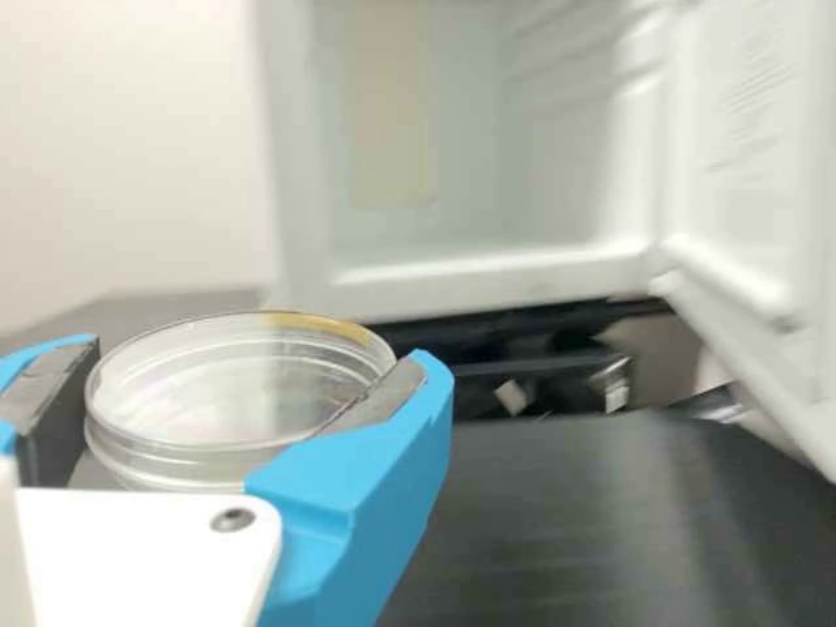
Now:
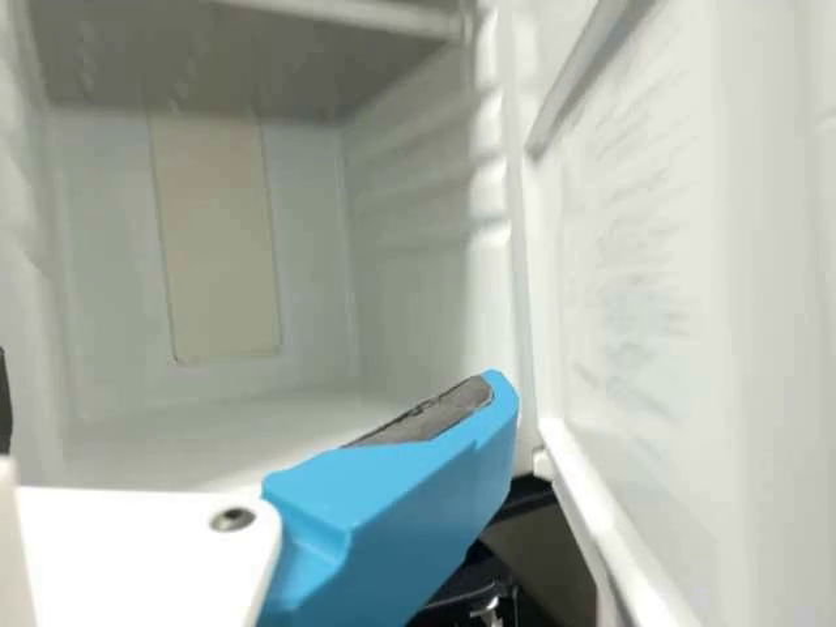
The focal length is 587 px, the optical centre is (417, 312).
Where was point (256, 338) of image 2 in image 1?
[417, 188]
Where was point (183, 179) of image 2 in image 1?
[366, 45]
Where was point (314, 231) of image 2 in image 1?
[469, 95]
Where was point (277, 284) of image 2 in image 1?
[436, 141]
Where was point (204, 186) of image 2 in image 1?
[382, 51]
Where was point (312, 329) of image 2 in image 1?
[462, 183]
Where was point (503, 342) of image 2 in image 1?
[636, 182]
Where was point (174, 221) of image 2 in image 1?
[358, 82]
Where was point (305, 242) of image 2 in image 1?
[461, 104]
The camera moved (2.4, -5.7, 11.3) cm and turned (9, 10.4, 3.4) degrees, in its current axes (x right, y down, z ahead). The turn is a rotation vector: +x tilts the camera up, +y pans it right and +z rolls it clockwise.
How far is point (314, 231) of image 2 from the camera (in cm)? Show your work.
Match in image 1: (469, 95)
Lens distortion: small
Corrected for the turn = (469, 95) rotated by (-9, -10.4, -3.4) degrees = (352, 195)
Disparity in x = 352 - 314 = 38 px
Pixels from centre = 352 - 417 = -65 px
Depth = (focal length · move right - pixels from centre · move ahead) / disparity = (587 · 2.4 - (-65) · 11.3) / 38 = (1408.8 - (-734.5)) / 38 = 2143.3 / 38 = 56.4 cm
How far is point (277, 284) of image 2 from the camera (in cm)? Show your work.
Match in image 1: (436, 141)
Lens distortion: small
Corrected for the turn = (436, 141) rotated by (-9, -10.4, -3.4) degrees = (322, 239)
Disparity in x = 322 - 277 = 45 px
Pixels from centre = 322 - 417 = -95 px
Depth = (focal length · move right - pixels from centre · move ahead) / disparity = (587 · 2.4 - (-95) · 11.3) / 45 = (1408.8 - (-1073.5)) / 45 = 2482.3 / 45 = 55.2 cm
